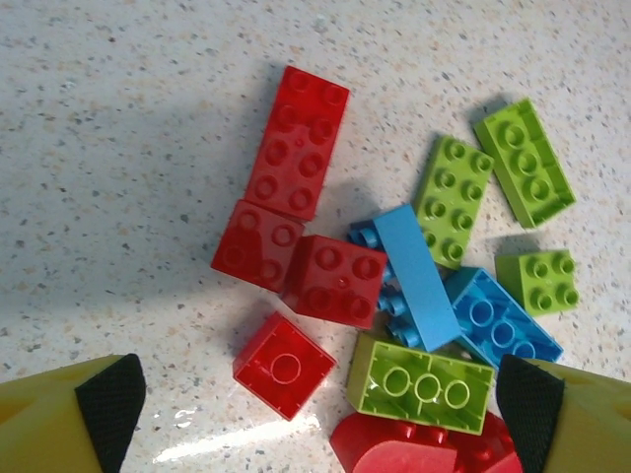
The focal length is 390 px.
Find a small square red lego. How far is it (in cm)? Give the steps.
Pixel: (281, 365)
Edge pixels: (249, 340), (313, 390)
Size in pixels = √((313 − 249)² + (390 − 340)²) = 81 px
Physical size ≈ 3.4 cm
Distance from the camera = focal length × physical size ÷ size in pixels = 390 × 3.4 ÷ 81 = 16.4 cm
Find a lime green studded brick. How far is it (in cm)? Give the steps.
Pixel: (397, 381)
Edge pixels: (350, 369), (486, 403)
Size in pixels = √((486 − 350)² + (403 − 369)²) = 140 px
Physical size ≈ 6.7 cm
Distance from the camera = focal length × physical size ÷ size in pixels = 390 × 6.7 ÷ 140 = 18.7 cm
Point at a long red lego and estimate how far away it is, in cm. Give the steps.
Pixel: (306, 118)
Edge pixels: (277, 211), (318, 78)
Size in pixels = √((318 − 277)² + (211 − 78)²) = 139 px
Physical size ≈ 6.2 cm
Distance from the camera = focal length × physical size ÷ size in pixels = 390 × 6.2 ÷ 139 = 17.4 cm
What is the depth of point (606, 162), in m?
0.23
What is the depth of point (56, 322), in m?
0.16
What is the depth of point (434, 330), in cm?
16.6
